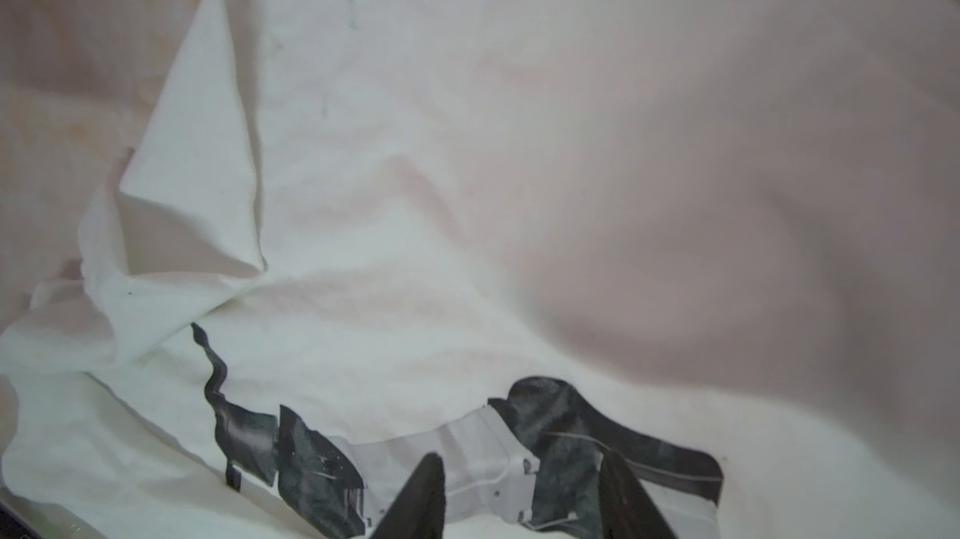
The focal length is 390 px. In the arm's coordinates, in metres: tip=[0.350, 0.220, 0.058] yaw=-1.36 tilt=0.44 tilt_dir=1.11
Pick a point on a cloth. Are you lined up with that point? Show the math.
Cloth: at (654, 158)
Going straight down, the gripper lands at: (558, 379)
Offset right in the picture ≈ 0.028 m
Offset up in the picture ≈ 0.072 m
Picture right, in the arm's axes = (cos(yaw), sin(yaw)) = (cos(-1.36), sin(-1.36)) = (0.209, -0.978)
Picture up, in the arm's axes = (-sin(yaw), cos(yaw)) = (0.978, 0.209)
Move = offset right × picture right + offset up × picture up = 0.028 × (0.209, -0.978) + 0.072 × (0.978, 0.209) = (0.076, -0.012) m
New position = tip + move = (0.350, 0.220) + (0.076, -0.012) = (0.426, 0.208) m
Length of the move = √(0.076² + (-0.012)²) = 0.077 m
Lined up (within 0.02 m)? 0.077 ≥ 0.02, so no
